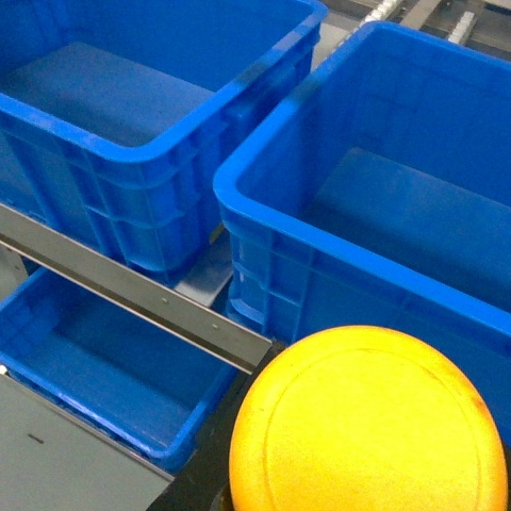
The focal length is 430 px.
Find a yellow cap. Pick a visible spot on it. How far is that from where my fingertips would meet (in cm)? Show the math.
Where the fingertips would meet: pixel (337, 360), depth ≈ 10.1 cm
Yellow cap: pixel (368, 421), depth ≈ 6.2 cm
Ahead = object depth − fingertip depth = 6.2 − 10.1 = -3.9 cm
Right of the fingertips ≈ 0.1 cm
Down from the fingertips ≈ 0.0 cm
Distance = √(ahead² + right² + down²) = √((-3.9)² + 0.1² + 0.0²) = 3.9 cm
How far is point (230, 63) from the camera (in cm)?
56.9
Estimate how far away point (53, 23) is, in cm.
62.1
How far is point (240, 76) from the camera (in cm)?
36.5
